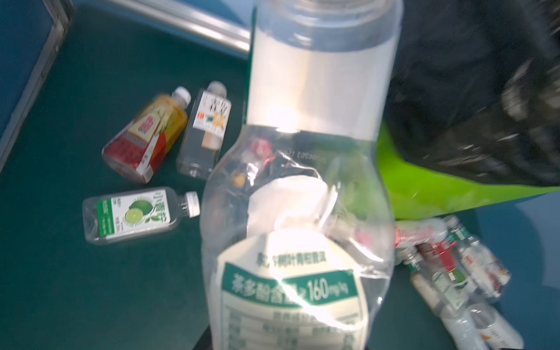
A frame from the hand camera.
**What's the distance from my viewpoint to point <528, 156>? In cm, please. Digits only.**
21.3

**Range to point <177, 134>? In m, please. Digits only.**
0.390

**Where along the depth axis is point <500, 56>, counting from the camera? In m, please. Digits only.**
0.191

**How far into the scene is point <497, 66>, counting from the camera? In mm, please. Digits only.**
192

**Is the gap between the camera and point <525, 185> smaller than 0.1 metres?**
No.

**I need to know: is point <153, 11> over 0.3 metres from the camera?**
Yes.

